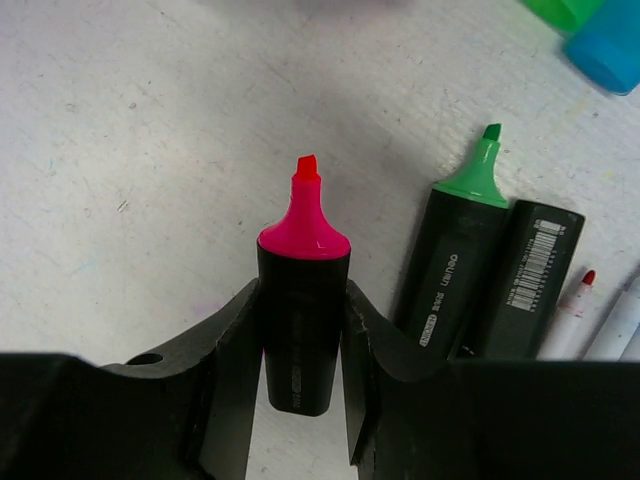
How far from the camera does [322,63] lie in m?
0.151

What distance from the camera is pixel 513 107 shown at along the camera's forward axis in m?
0.141

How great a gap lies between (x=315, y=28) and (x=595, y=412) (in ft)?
0.507

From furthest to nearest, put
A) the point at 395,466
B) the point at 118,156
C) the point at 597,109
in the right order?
the point at 118,156
the point at 597,109
the point at 395,466

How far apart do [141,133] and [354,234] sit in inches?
4.08

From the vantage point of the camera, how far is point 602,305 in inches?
5.83

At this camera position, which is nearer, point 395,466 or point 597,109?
point 395,466

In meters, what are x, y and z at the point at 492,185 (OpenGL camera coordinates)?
(0.060, 0.021, -0.136)

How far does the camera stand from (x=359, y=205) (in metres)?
0.159

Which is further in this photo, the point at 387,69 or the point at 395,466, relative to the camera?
the point at 387,69

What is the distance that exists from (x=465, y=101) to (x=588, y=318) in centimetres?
9.6

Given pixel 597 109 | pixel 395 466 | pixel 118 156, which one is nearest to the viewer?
pixel 395 466

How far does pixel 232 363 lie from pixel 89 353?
0.164 meters

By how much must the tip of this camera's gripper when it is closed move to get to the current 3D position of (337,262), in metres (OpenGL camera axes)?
(0.012, 0.011, 0.027)

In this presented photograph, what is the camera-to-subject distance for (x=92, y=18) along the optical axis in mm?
166

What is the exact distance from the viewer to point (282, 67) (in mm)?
154

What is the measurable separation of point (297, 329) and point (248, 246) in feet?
0.182

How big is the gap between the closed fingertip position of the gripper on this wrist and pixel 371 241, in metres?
0.035

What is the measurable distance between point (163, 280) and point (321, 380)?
91mm

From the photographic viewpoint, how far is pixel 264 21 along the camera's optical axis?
0.500ft

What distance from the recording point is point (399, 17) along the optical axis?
0.143 meters

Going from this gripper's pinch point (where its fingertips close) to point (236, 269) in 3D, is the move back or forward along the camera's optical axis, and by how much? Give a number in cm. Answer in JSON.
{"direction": "forward", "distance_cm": 2.6}

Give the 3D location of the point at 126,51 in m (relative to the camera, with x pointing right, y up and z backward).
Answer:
(-0.083, 0.083, -0.165)

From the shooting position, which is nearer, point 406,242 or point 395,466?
point 395,466

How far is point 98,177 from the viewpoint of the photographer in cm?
18.0

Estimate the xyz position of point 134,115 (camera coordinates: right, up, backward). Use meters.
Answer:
(-0.081, 0.057, -0.170)

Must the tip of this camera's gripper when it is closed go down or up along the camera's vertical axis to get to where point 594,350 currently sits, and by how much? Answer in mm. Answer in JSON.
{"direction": "down", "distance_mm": 23}
